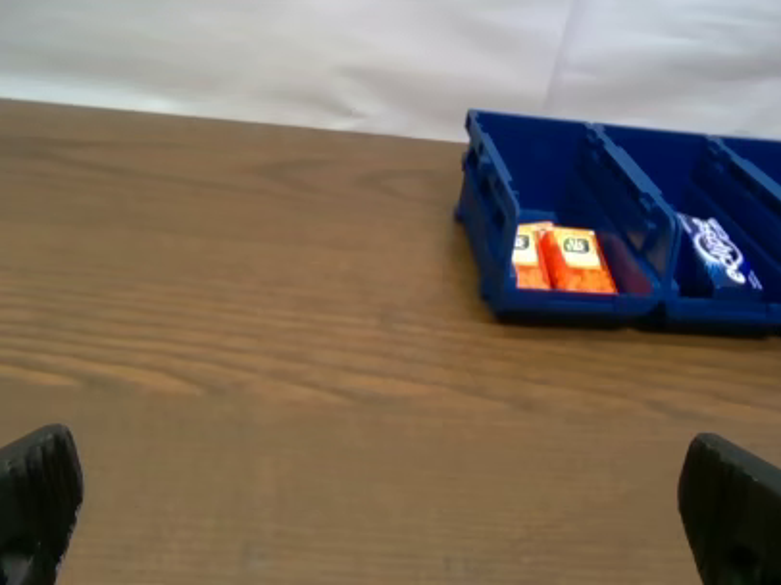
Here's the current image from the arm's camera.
Question: Lateral offset direction of the orange packs at (566, 258) relative to the TCP: left or right?
Answer: right

Question: How much further along its pointing direction must the tool tip go to reach the level of the tray at (493, 218)?
Answer: 301 millimetres

Question: what is distance of the orange packs at (566, 258) to the camera
Answer: 401 millimetres

Question: If I wanted my jaws lined up with the tray at (493, 218), how far would I slide sideways?
Answer: 62 millimetres to the right

